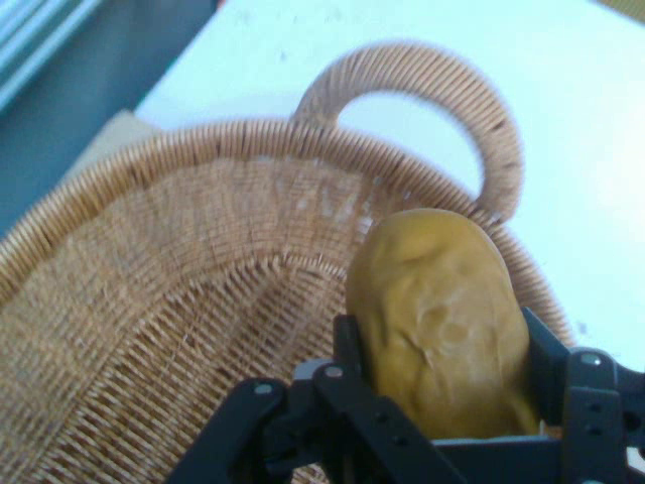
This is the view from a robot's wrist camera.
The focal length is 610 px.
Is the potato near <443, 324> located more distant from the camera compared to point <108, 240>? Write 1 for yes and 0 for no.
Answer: 0
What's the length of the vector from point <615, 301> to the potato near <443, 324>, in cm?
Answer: 22.9 cm
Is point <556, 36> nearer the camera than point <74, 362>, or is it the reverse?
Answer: point <74, 362>
